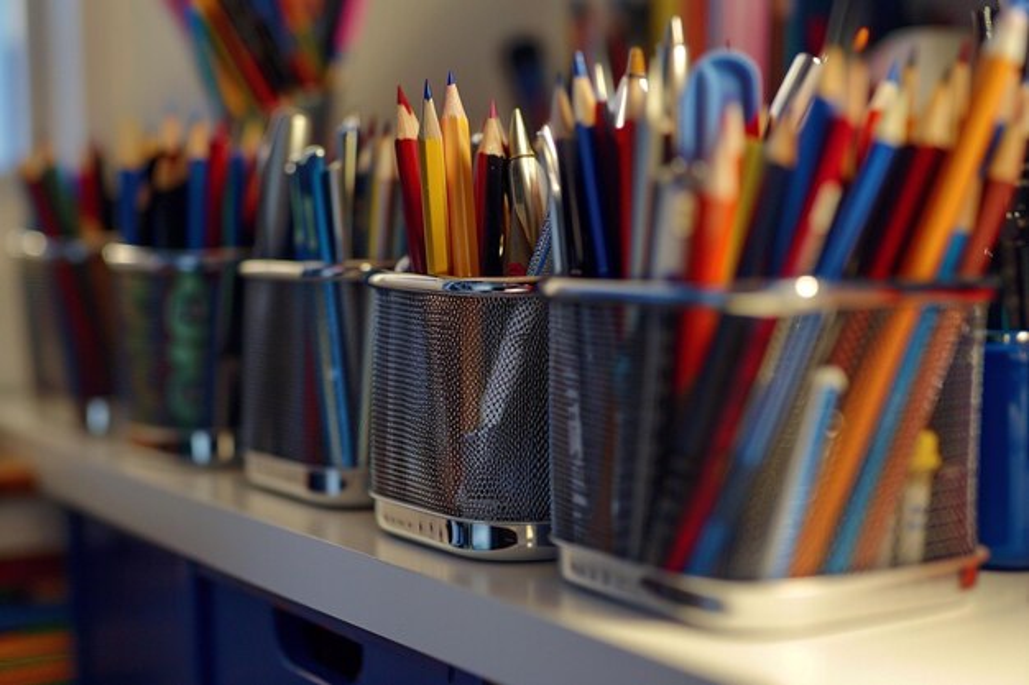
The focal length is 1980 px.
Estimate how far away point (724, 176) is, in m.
0.541
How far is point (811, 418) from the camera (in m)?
0.562
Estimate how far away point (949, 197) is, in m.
0.575
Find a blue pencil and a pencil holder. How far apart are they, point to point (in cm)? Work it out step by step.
Blue pencil: pixel (589, 163), depth: about 61.0 cm
Pencil holder: pixel (765, 449), depth: about 56.1 cm
Offset across the image: about 9.8 cm
Depth offset = 61.0 - 56.1 = 4.9 cm
Distance = sqrt(offset across the image^2 + depth offset^2) = sqrt(9.8^2 + 4.9^2) = 11.0 cm
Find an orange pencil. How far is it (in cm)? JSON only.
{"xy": [914, 266], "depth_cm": 58.2}
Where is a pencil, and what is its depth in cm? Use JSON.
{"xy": [969, 142], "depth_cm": 57.6}
